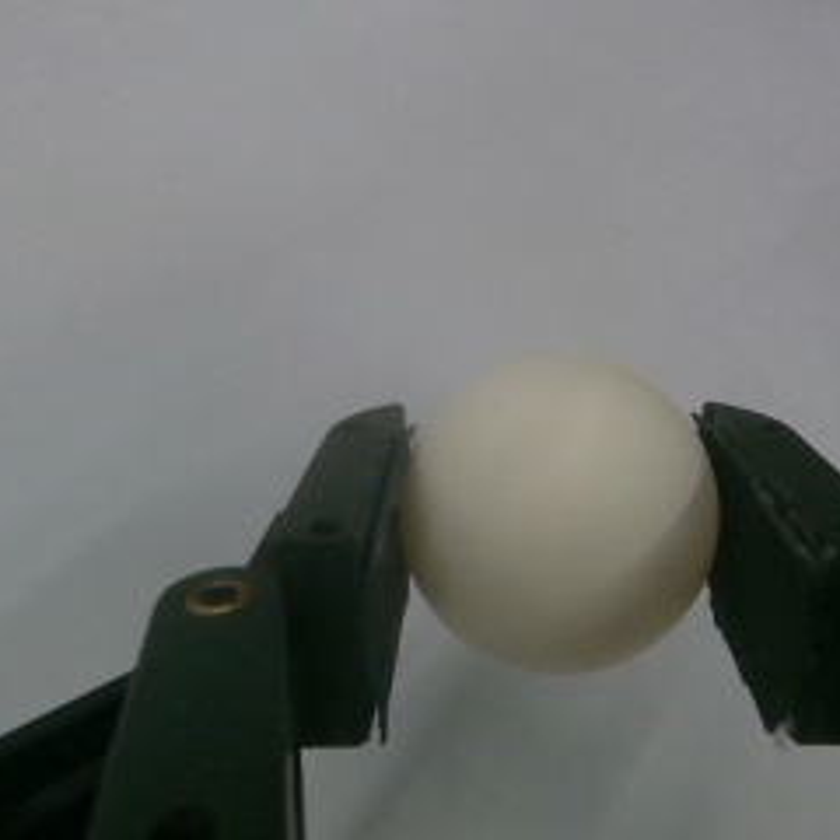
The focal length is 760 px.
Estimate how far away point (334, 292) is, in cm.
19.1
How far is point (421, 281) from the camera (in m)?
0.198
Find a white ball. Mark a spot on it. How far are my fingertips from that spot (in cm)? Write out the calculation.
Where the fingertips would meet: pixel (544, 471), depth ≈ 11.4 cm
White ball: pixel (558, 502), depth ≈ 7.0 cm
Forward = object depth − fingertip depth = 7.0 − 11.4 = -4.4 cm
Right of the fingertips ≈ -0.2 cm
Down from the fingertips ≈ 0.0 cm
Straight-line distance = √(forward² + right² + down²) = √((-4.4)² + (-0.2)² + 0.0²) = 4.4 cm
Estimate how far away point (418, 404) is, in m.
0.176
